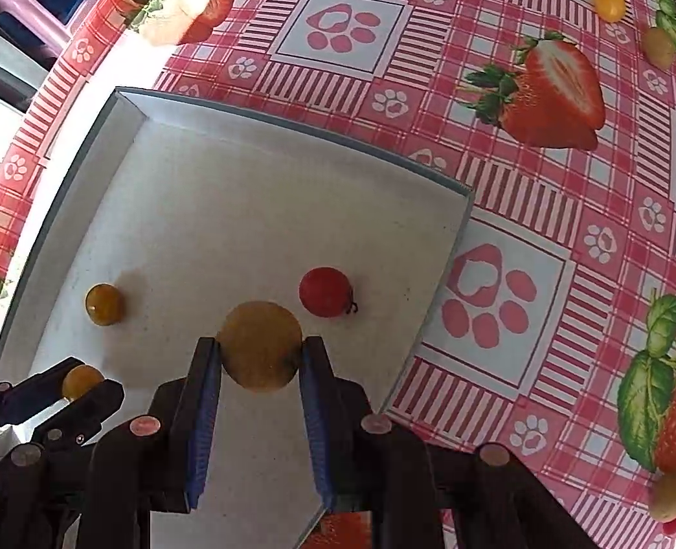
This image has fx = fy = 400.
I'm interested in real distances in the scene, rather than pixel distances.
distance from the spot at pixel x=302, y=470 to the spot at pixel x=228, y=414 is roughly 45 mm
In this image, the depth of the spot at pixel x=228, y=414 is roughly 180 mm.
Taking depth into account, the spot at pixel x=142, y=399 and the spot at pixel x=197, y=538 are 84 mm apart.
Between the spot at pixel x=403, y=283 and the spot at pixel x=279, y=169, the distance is 86 mm.
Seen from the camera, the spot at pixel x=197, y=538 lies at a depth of 170 mm.
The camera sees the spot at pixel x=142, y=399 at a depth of 189 mm.
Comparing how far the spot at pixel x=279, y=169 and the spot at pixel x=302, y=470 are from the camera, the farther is the spot at pixel x=279, y=169.
